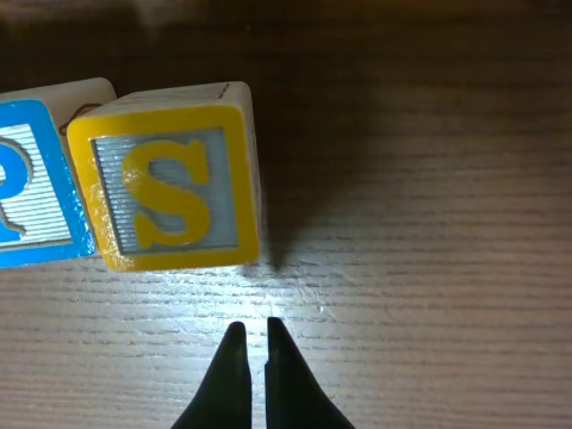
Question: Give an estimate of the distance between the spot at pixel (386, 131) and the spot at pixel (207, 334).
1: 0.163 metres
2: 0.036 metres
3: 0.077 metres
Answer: 3

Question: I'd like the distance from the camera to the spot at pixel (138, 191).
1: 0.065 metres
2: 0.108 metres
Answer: 1

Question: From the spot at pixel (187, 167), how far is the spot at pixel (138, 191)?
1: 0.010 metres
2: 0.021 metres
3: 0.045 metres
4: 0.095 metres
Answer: 1

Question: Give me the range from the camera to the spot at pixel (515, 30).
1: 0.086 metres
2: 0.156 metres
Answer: 1

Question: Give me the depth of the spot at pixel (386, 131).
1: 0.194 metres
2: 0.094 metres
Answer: 2

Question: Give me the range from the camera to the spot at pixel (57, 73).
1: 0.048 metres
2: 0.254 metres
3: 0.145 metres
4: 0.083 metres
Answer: 4

